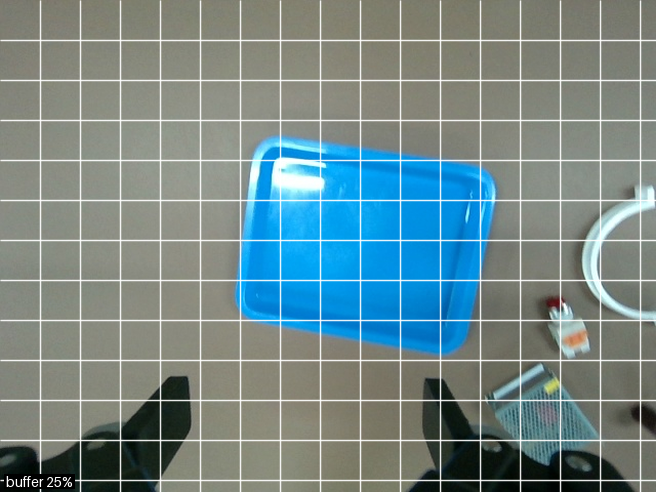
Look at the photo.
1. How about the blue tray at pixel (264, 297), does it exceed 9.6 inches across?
yes
